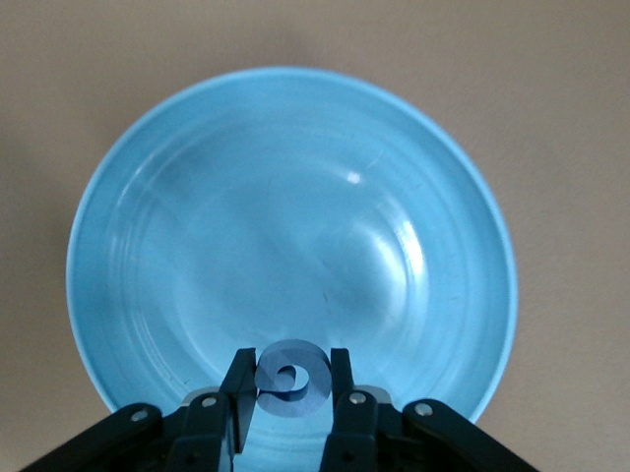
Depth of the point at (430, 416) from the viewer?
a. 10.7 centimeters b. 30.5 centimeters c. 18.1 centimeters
a. 10.7 centimeters
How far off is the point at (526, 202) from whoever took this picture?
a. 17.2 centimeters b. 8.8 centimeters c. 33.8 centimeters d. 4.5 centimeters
a. 17.2 centimeters
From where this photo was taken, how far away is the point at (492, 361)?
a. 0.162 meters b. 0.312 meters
a. 0.162 meters
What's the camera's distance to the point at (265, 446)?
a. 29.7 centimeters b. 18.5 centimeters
b. 18.5 centimeters
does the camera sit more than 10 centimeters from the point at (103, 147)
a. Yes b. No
a. Yes
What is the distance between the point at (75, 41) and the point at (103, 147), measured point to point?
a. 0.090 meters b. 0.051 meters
b. 0.051 meters
